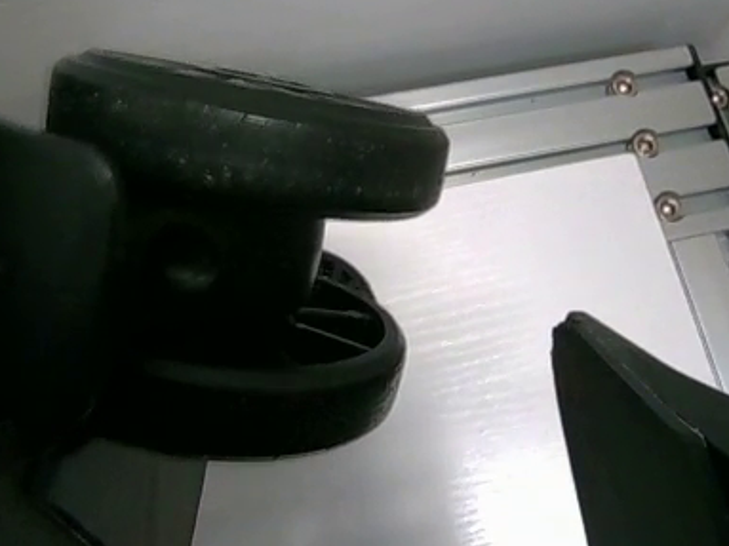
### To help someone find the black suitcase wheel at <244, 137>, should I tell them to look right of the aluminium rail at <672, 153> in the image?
no

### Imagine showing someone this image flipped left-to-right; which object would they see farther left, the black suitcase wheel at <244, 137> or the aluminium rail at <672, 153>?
the aluminium rail

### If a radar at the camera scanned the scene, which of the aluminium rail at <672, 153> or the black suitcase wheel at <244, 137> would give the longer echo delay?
the aluminium rail

